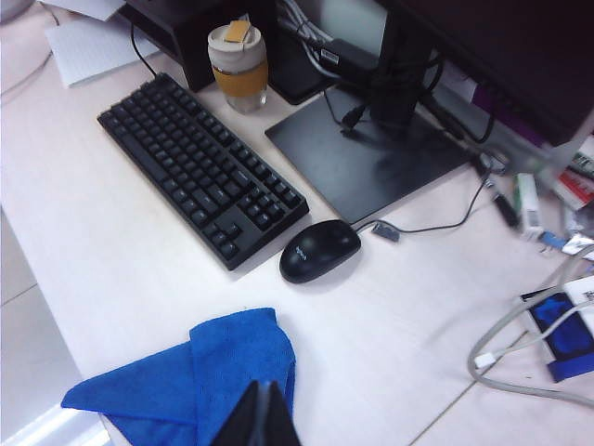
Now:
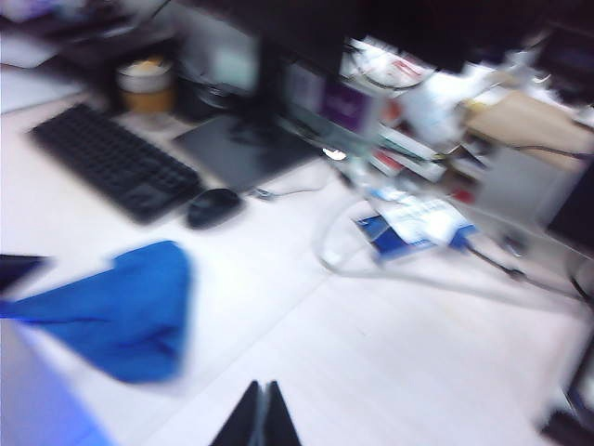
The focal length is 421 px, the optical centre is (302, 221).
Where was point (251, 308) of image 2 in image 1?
[365, 429]
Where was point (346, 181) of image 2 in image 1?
[505, 211]
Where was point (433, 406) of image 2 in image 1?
out of view
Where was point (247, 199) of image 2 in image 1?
[362, 235]
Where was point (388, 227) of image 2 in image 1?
[572, 311]
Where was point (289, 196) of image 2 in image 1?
[421, 234]
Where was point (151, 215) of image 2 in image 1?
[240, 259]
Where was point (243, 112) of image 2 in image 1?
[361, 88]
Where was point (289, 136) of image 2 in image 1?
[423, 128]
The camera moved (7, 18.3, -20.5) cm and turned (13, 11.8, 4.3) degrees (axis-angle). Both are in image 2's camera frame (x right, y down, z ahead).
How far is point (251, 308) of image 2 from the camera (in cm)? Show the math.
Match in image 1: (365, 429)
Lens distortion: small
Corrected for the turn = (365, 429) rotated by (-13, -11.8, -4.3) degrees = (302, 558)
Disparity in y = 558 - 308 = 250 px
Pixels from centre = 558 - 221 = 337 px
Depth = (focal length * move down - pixels from centre * move ahead) / disparity = (421 * 18.3 - 337 * (-20.5)) / 250 = (7704.3 - (-6908.5)) / 250 = 14612.8 / 250 = 58.5 cm
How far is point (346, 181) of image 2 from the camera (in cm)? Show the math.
Match in image 1: (505, 211)
Lens distortion: small
Corrected for the turn = (505, 211) rotated by (-13, -11.8, -4.3) degrees = (411, 294)
Disparity in y = 294 - 181 = 113 px
Pixels from centre = 294 - 221 = 73 px
Depth = (focal length * move down - pixels from centre * move ahead) / disparity = (421 * 18.3 - 73 * (-20.5)) / 113 = (7704.3 - (-1496.5)) / 113 = 9200.8 / 113 = 81.4 cm
